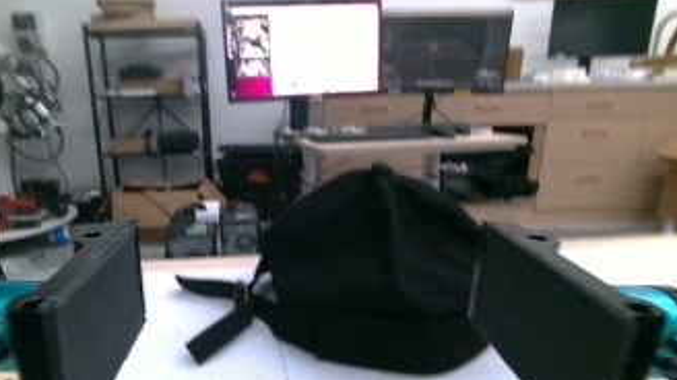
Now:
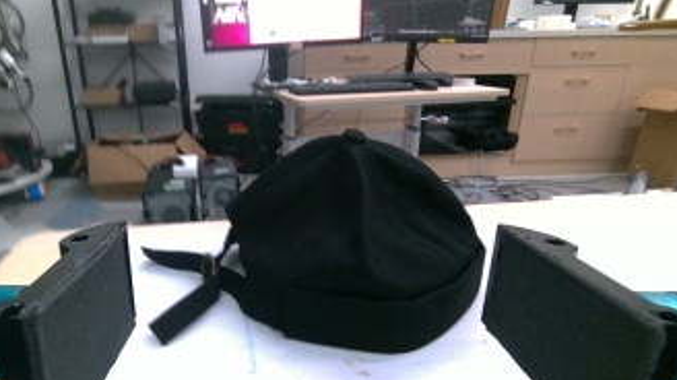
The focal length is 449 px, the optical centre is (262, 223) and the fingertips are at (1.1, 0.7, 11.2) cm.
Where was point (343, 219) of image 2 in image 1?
[373, 245]
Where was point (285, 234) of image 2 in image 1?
[317, 260]
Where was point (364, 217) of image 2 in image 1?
[393, 243]
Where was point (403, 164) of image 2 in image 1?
[428, 195]
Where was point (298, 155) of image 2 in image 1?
[328, 188]
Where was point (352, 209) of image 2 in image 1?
[381, 236]
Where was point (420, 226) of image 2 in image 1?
[446, 253]
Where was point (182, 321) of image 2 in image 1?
[216, 342]
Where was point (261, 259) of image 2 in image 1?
[293, 283]
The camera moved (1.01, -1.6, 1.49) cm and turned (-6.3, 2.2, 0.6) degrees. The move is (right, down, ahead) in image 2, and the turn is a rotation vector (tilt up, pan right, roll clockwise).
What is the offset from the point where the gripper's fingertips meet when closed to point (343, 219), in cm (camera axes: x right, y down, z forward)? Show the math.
Match in image 1: (373, 245)
Lens distortion: small
Without the rotation = (373, 245) rotated by (6.3, -2.2, -0.6) degrees = (355, 195)
Parallax in y = 195 - 219 = -24 px
Pixels from centre = 195 - 223 = -28 px
Depth = (focal length × move down - pixels from centre × move ahead) / parallax = (449 × (-1.6) - (-28) × 1.49) / (-24) = (-718.4 - (-41.72)) / (-24) = -676.68 / (-24) = 28.2 cm
Right of the camera = (x - centre x) × depth / focal length = (343 - 262) × 28.2 / 449 = 5.1 cm
Down from the camera = (y - centre y) × depth / focal length = (219 - 223) × 28.2 / 449 = -0.3 cm
From the fingertips = (right, down, depth) - fingertips = (5.1, -0.3, 28.2) - (1.1, 0.7, 11.2) = (4.0, -1.0, 17.0) cm
Between the fingers? no
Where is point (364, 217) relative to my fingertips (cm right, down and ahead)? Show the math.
Match in image 1: (393, 243)
Lens distortion: small
Without the rotation = (393, 243) rotated by (6.3, -2.2, -0.6) degrees = (375, 192)
Parallax in y = 192 - 217 = -25 px
Pixels from centre = 192 - 223 = -31 px
Depth = (focal length × move down - pixels from centre × move ahead) / parallax = (449 × (-1.6) - (-31) × 1.49) / (-25) = (-718.4 - (-46.19)) / (-25) = -672.21 / (-25) = 26.9 cm
Right of the camera = (x - centre x) × depth / focal length = (364 - 262) × 26.9 / 449 = 6.1 cm
Down from the camera = (y - centre y) × depth / focal length = (217 - 223) × 26.9 / 449 = -0.4 cm
From the fingertips = (right, down, depth) - fingertips = (6.1, -0.4, 26.9) - (1.1, 0.7, 11.2) = (5.0, -1.1, 15.7) cm
Between the fingers? no
